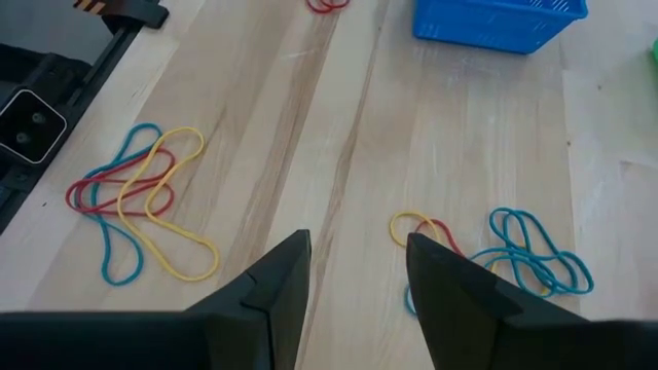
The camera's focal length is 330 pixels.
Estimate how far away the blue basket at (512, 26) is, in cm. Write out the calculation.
Real size ≈ 13.4 cm
Edge pixels: (413, 27), (564, 27)
Apparent size = 564 - 413 = 151 px
Distance = focal length * real size / apparent size = 330 * 13.4 / 151 = 29.3 cm
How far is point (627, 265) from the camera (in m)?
0.26
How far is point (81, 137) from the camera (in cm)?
27.2
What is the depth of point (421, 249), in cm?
9.2
